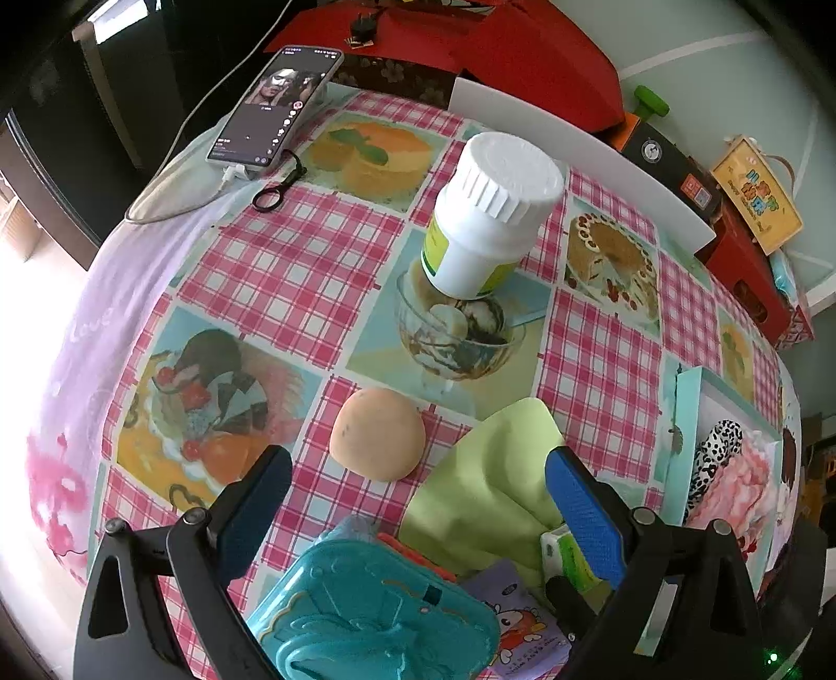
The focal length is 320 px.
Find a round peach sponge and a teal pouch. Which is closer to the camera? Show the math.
Round peach sponge: pixel (378, 433), depth ≈ 16.0 cm
Teal pouch: pixel (366, 612), depth ≈ 7.6 cm
Depths: 7.6 < 16.0
Answer: teal pouch
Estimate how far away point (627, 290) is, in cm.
24.1
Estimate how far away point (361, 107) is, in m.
0.257
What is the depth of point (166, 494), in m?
0.139
